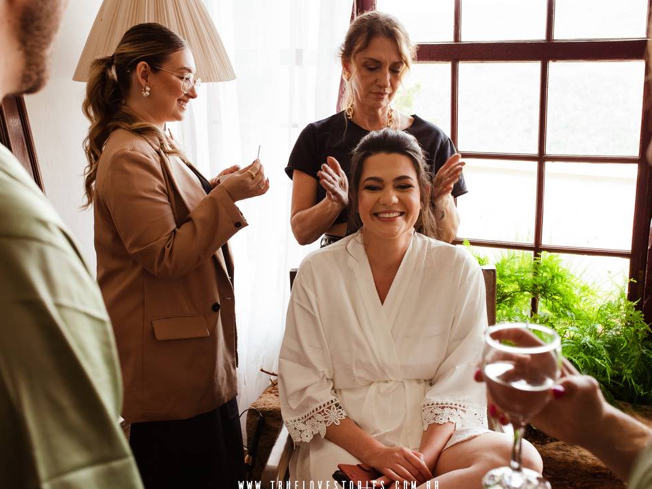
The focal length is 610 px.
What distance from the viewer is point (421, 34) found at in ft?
8.93

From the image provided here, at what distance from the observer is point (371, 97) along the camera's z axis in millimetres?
2150

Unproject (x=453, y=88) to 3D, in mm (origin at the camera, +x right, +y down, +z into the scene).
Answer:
(573, -699, 2705)

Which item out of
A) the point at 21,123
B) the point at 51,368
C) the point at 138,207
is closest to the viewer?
the point at 51,368

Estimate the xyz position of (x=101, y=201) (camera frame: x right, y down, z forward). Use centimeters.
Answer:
(-62, -12, 168)

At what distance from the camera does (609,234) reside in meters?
2.60

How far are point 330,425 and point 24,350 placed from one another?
3.74 feet

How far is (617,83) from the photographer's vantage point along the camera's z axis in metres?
2.48

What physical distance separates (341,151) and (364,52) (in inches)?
13.9

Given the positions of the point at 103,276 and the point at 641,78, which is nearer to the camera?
the point at 103,276

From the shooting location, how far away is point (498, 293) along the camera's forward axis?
8.48 feet

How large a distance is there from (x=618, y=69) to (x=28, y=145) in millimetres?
2267

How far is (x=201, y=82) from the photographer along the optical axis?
2.15 m

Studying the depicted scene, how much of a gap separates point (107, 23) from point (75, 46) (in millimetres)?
302

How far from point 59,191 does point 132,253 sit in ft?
2.53

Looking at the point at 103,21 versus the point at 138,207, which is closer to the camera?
the point at 138,207

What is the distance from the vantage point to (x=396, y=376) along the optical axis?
1794 mm

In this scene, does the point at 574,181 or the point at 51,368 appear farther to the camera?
the point at 574,181

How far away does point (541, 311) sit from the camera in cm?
263

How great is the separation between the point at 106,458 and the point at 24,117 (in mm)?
1618

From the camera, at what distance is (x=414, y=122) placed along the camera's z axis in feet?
7.36

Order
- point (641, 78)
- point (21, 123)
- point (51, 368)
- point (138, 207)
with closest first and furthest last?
point (51, 368), point (138, 207), point (21, 123), point (641, 78)

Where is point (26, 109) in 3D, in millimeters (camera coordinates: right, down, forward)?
(-1003, -451, 2043)
